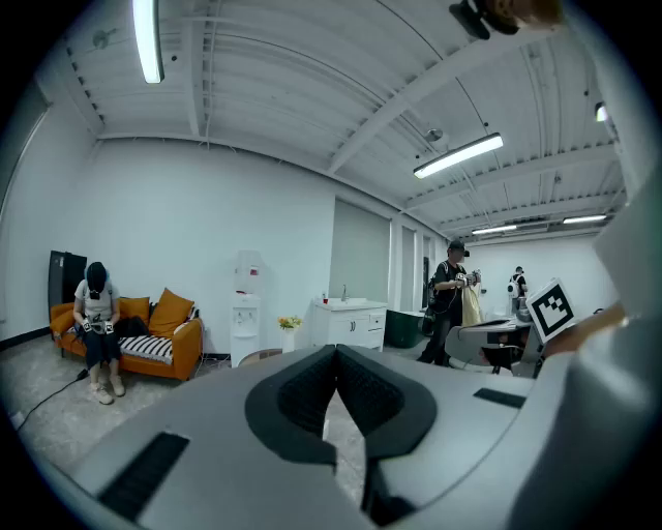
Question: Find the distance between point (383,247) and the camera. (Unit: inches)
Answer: 120.5

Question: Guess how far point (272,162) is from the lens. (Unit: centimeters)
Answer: 189.1

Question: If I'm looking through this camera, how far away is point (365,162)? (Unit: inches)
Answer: 81.9

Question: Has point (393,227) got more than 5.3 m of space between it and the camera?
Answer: No.

